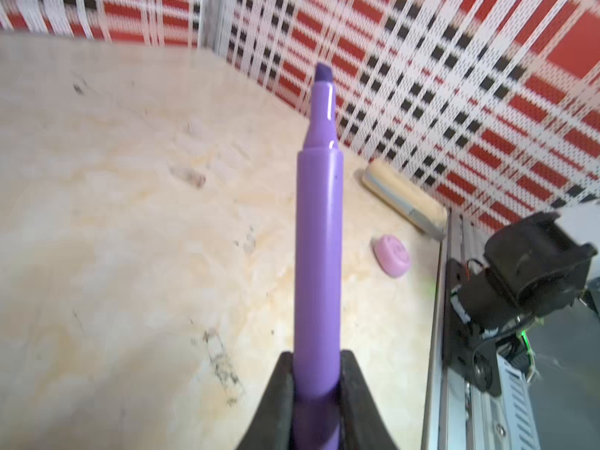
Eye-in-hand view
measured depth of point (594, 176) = 444 millimetres
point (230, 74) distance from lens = 603 millimetres
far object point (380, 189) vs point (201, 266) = point (380, 189)
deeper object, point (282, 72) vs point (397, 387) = point (282, 72)
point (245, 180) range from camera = 358 millimetres
